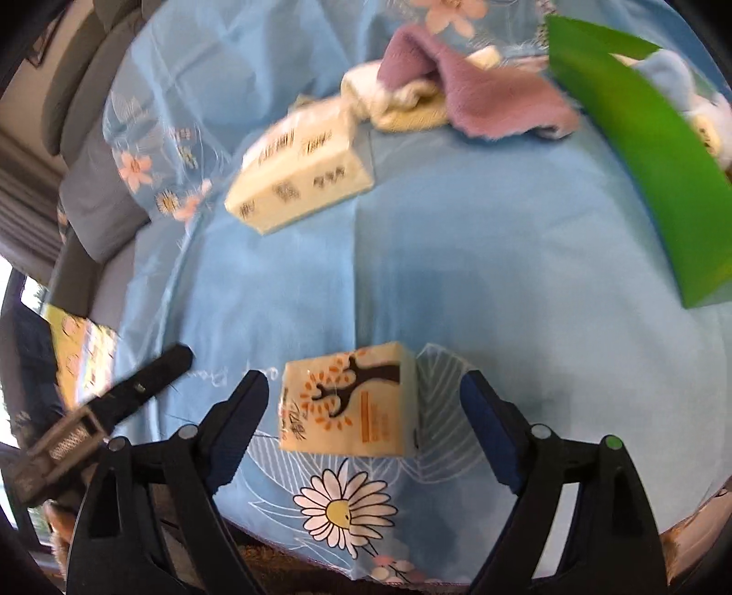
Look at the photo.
So how far away from us is the point at [222, 298] in this picture?
[1] 26 cm
[2] 16 cm
[3] 10 cm
Answer:
[1] 26 cm
Say which is nearer to the lens: the point at [153, 137] or the point at [399, 178].
[1] the point at [153, 137]
[2] the point at [399, 178]
Answer:
[2] the point at [399, 178]
What's the length of the vector from the point at [222, 298] to the point at [504, 263]?
[1] 49 cm
[2] 25 cm
[3] 95 cm
Answer:
[2] 25 cm
